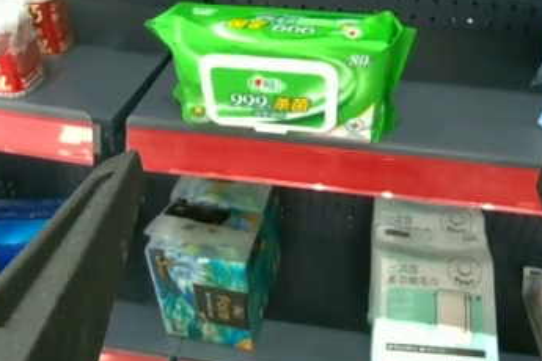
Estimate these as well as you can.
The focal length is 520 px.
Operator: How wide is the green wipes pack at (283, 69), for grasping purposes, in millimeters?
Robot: about 104 mm
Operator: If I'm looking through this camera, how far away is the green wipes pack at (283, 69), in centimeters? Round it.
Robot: about 41 cm
